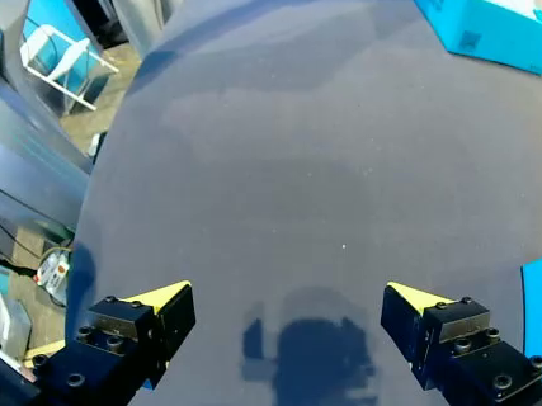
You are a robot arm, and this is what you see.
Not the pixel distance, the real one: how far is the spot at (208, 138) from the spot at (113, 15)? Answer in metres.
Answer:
Approx. 2.753 metres.
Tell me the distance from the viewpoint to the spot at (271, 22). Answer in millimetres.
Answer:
Approx. 467 millimetres.
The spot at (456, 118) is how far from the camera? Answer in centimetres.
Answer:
Approx. 31.8 centimetres.
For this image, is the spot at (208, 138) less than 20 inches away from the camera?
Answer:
Yes.
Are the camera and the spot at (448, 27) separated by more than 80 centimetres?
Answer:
No.
